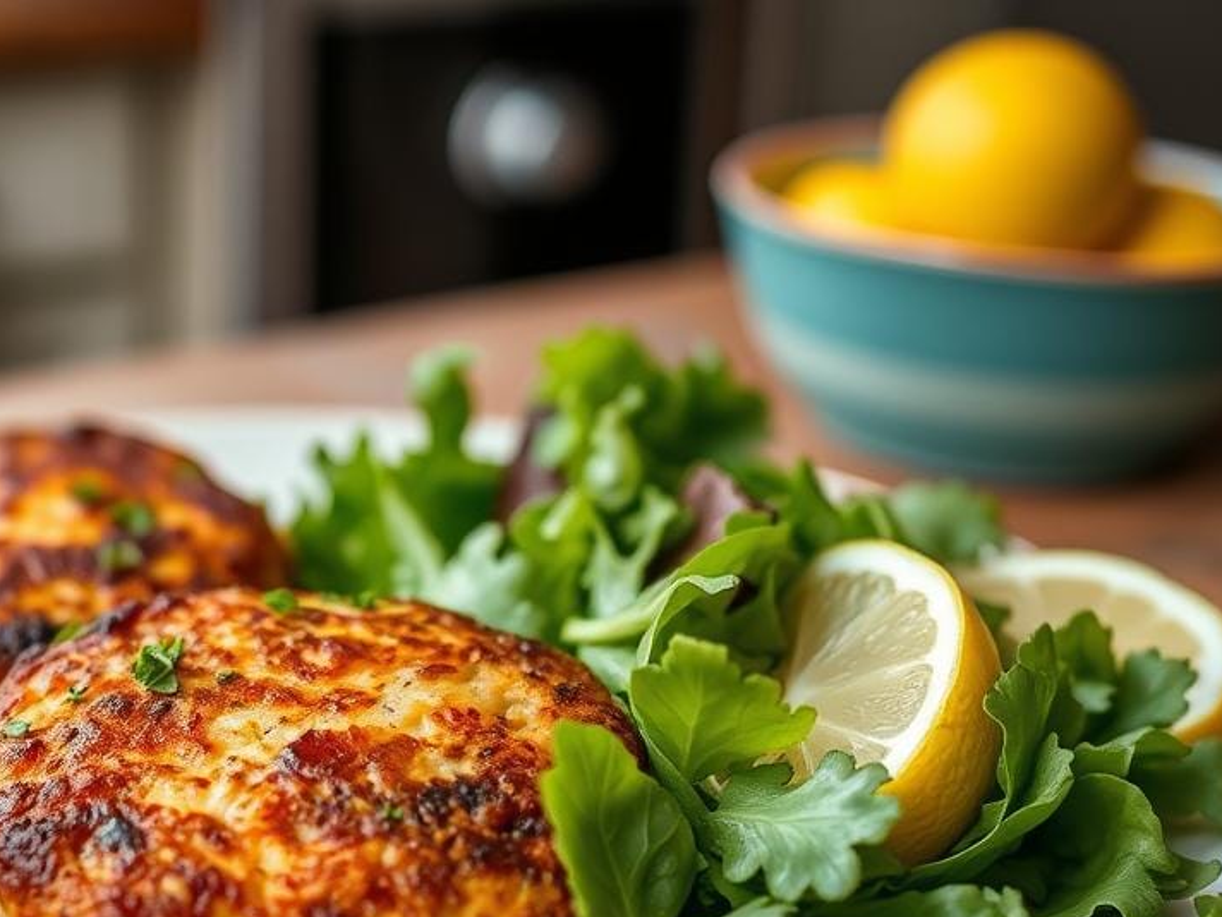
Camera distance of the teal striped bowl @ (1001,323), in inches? Somewhere near 27.1 inches.
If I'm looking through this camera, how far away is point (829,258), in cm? Its depth is about 70.3 centimetres.
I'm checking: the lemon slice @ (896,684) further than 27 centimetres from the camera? yes
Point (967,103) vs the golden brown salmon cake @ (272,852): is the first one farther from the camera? yes
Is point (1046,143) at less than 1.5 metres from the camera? yes
